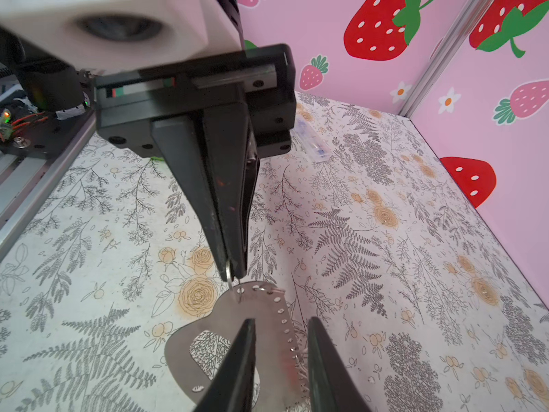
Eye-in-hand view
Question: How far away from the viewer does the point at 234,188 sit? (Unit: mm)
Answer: 112 mm.

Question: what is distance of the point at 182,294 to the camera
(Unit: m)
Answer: 0.246 m.

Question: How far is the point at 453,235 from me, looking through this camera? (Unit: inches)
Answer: 15.9 in.

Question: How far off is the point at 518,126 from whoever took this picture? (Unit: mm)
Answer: 441 mm.

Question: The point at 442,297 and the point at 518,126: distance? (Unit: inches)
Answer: 15.2 in.

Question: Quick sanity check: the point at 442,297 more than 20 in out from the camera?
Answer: No.

